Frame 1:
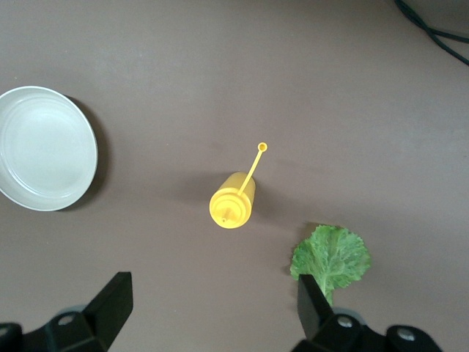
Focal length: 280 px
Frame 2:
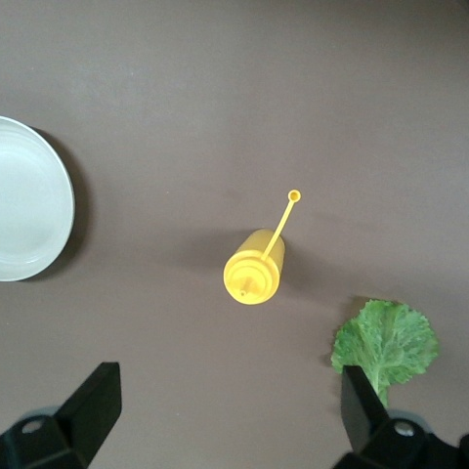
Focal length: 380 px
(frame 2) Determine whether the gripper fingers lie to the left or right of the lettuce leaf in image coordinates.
Left
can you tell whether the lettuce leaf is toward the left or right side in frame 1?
Right
